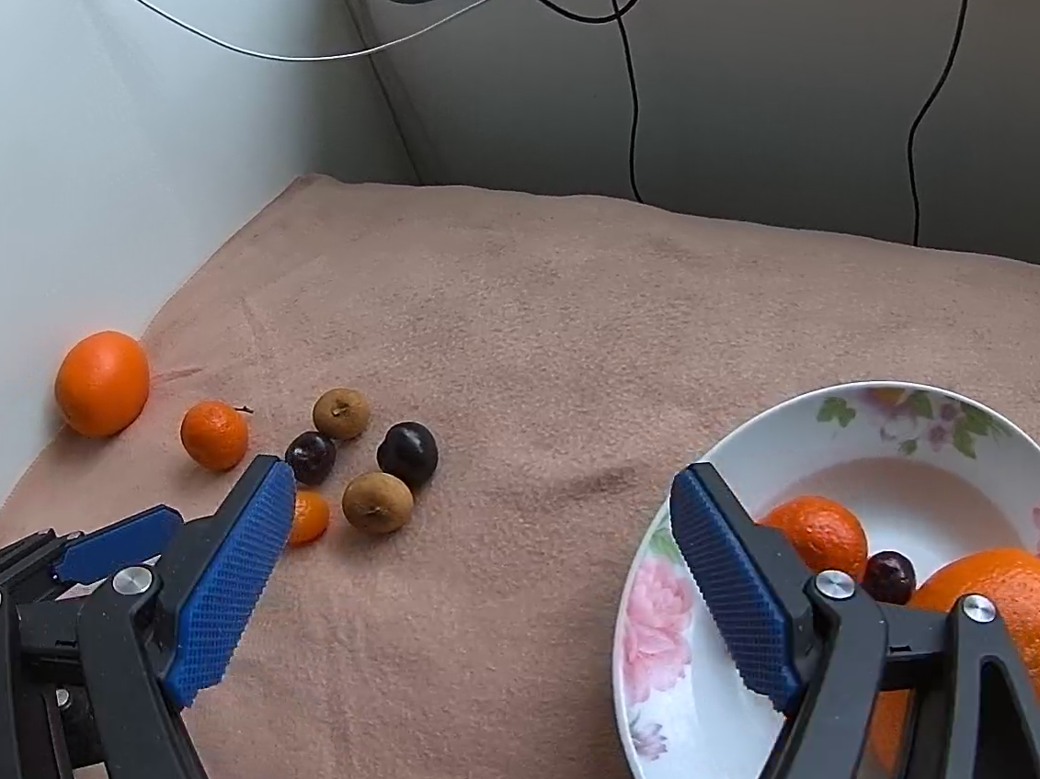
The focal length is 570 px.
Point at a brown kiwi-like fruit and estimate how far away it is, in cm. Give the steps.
Location: (374, 501)
Opposite edges: (344, 493), (411, 512)
Size in pixels = sqrt((411 - 344)^2 + (512 - 493)^2) = 70 px
Actual size ≈ 2.8 cm
Depth = focal length * actual size / size in pixels = 570 * 2.8 / 70 = 22.8 cm
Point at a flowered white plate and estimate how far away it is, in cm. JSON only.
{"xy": [942, 480], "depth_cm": 14.7}
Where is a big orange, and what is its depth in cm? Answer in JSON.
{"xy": [104, 372], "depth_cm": 30.6}
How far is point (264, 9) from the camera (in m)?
0.412
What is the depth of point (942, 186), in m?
0.308
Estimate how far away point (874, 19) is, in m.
0.267
